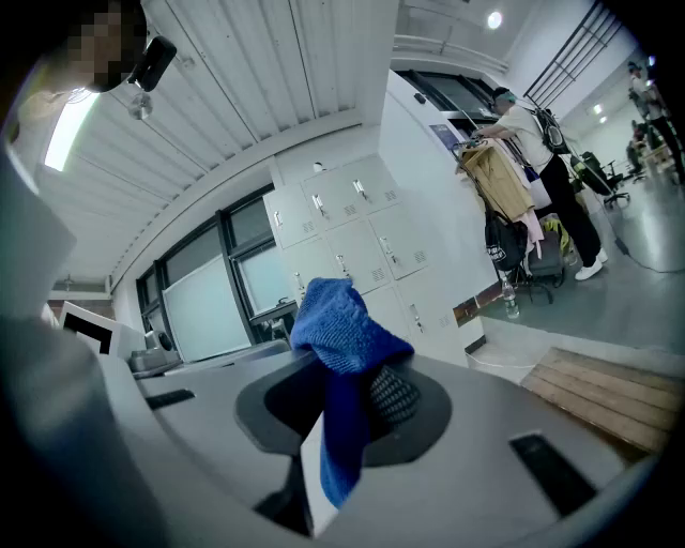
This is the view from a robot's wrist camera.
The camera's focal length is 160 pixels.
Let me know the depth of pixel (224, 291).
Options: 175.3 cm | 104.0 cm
175.3 cm

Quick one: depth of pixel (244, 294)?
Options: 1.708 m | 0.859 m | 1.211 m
1.708 m

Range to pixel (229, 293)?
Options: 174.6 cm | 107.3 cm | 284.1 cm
174.6 cm

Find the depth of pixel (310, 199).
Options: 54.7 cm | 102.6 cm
102.6 cm

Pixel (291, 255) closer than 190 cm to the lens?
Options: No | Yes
Yes

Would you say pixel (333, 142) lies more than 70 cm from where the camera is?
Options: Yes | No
Yes

